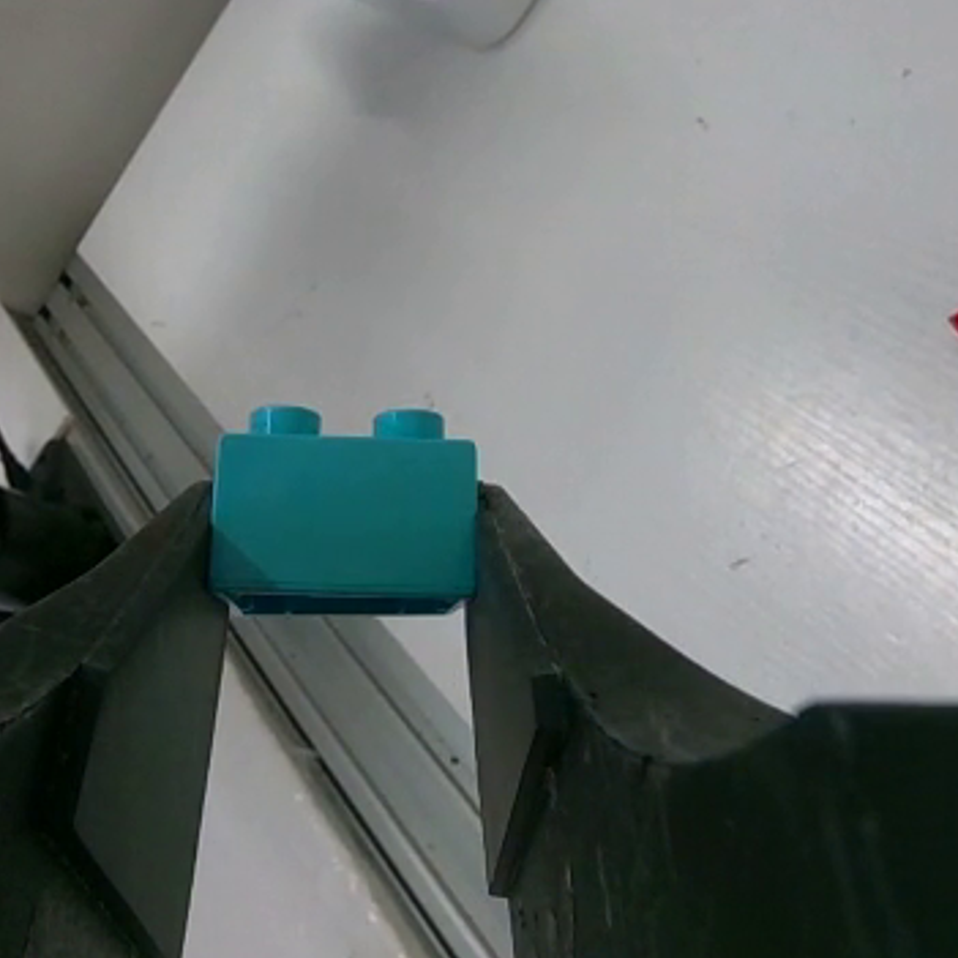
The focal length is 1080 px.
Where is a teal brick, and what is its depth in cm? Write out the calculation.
Location: (345, 517)
Edge pixels: (211, 511), (476, 511)
Size in pixels = 476 - 211 = 265 px
Real size ~ 3.1 cm
Distance = focal length * real size / size in pixels = 1080 * 3.1 / 265 = 12.6 cm
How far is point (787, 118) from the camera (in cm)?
39.3
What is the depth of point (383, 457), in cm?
12.9
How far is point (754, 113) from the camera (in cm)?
40.4
